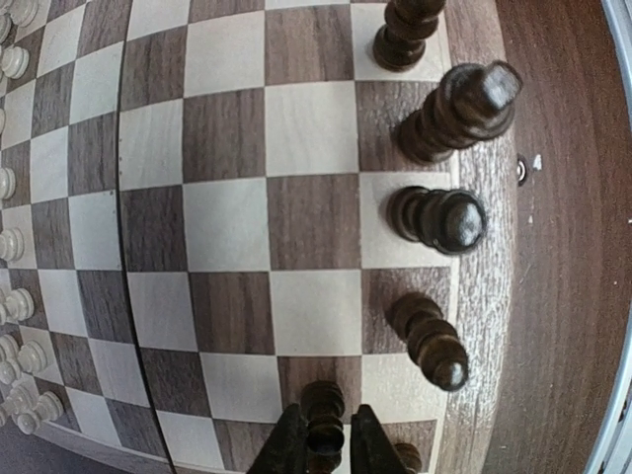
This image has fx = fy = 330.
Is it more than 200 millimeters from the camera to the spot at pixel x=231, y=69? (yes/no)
No.

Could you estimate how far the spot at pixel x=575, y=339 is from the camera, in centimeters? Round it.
Roughly 13 centimeters from the viewpoint.

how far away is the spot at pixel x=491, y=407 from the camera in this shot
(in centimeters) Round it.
11 centimeters, roughly.

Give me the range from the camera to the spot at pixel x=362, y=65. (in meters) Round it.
0.10 meters from the camera.

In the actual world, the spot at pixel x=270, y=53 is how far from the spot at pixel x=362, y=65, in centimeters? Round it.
Around 3 centimeters.

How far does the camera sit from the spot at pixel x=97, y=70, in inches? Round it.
The spot at pixel x=97, y=70 sits about 4 inches away.

